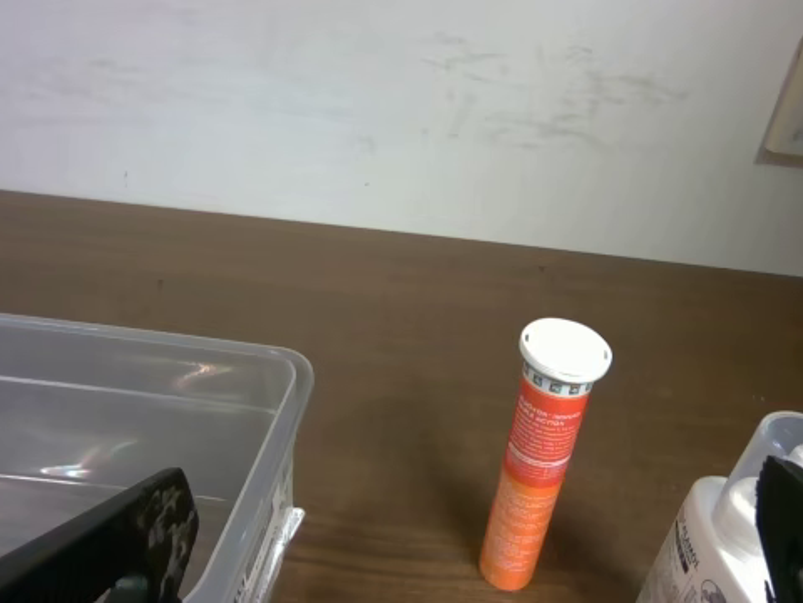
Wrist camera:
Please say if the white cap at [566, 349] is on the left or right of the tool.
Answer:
Right.
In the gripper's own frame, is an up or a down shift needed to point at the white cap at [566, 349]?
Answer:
Down.
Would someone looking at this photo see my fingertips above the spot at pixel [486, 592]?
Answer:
Yes.
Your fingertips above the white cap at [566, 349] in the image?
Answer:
No.
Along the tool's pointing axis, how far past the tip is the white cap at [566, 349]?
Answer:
Around 107 millimetres.
